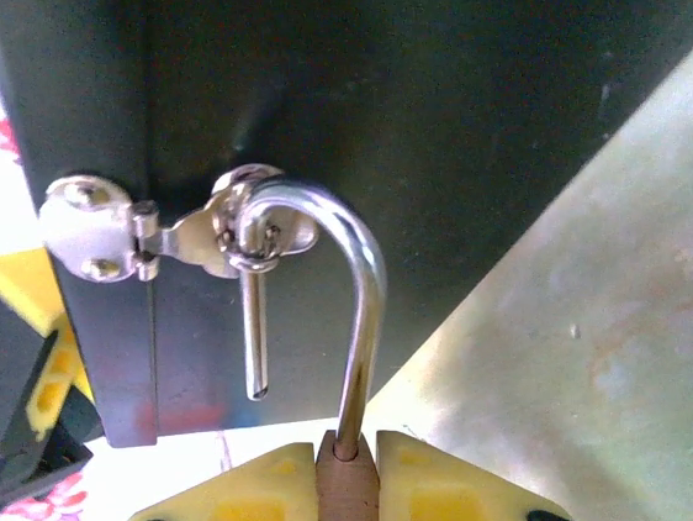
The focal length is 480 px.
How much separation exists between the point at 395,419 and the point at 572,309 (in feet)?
0.267

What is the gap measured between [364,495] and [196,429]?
0.328 ft

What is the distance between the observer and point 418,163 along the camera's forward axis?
2.77 inches

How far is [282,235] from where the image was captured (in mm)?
71

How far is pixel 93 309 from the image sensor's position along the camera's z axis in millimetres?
90

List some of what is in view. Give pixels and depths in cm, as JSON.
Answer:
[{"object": "hasp", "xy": [173, 231], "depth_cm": 6.7}, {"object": "padlock", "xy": [363, 348], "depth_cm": 7.4}, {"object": "box", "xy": [345, 90], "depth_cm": 5.8}]

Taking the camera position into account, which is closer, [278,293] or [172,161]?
[172,161]

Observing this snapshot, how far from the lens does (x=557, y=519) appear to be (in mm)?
61

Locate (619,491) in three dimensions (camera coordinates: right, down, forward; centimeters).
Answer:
(4.4, 3.7, 7.7)

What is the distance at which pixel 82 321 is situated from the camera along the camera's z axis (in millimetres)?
93

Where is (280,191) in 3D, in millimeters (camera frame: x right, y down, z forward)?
(-8, -9, 61)

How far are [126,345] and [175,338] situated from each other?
1.1 centimetres

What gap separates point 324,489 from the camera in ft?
0.256

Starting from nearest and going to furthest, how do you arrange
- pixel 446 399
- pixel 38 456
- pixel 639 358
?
pixel 639 358 → pixel 446 399 → pixel 38 456

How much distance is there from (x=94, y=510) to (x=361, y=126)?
72.9cm

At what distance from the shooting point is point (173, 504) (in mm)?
66

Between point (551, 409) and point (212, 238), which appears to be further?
point (551, 409)

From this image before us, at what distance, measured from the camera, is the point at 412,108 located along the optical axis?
0.203ft
